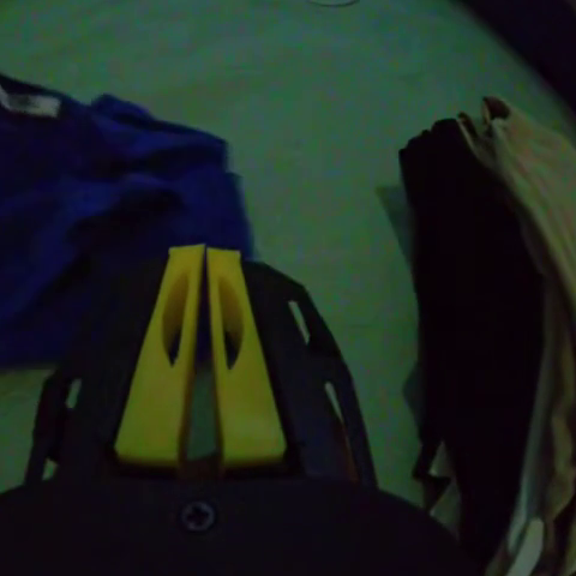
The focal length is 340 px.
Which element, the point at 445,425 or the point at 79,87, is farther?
the point at 79,87

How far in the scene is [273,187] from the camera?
2.093 ft

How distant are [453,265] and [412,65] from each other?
855 mm

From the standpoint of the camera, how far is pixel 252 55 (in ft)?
2.744

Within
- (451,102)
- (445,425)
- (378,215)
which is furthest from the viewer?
(451,102)

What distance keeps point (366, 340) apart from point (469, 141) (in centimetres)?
35.7

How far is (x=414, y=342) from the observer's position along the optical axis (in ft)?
1.874

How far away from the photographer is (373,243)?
63.3 centimetres

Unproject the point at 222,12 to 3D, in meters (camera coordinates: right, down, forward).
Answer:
(-0.180, -0.979, 0.951)

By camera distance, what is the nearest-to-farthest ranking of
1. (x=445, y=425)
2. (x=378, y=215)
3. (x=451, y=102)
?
(x=445, y=425)
(x=378, y=215)
(x=451, y=102)

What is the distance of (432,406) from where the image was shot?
513 mm

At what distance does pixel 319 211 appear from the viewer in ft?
2.089

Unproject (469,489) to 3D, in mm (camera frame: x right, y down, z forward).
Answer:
(265, 274, 401)

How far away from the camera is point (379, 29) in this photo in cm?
107.6

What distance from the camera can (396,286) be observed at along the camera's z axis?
1.988 feet

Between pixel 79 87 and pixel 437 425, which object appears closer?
pixel 437 425

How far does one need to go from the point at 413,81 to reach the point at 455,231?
69.7 cm

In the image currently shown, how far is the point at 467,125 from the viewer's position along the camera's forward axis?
49.1 cm

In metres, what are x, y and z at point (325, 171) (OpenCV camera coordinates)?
(0.085, -0.239, 0.684)

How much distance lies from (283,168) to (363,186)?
168 mm

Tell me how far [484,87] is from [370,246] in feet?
3.175

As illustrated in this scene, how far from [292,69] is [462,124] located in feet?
1.822

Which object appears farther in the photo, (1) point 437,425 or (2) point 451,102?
(2) point 451,102
